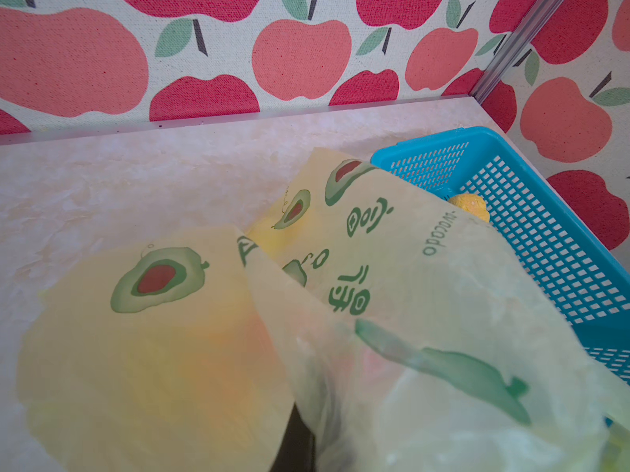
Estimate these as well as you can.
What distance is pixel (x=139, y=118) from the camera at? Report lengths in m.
0.428 meters.
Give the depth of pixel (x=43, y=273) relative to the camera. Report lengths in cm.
28.9 centimeters.
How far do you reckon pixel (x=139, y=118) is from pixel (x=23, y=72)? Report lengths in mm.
128 millimeters.
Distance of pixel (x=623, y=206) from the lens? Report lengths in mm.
532 millimeters.
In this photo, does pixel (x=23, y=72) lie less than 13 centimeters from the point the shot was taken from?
No.
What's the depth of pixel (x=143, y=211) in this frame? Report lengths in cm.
34.6 centimeters.
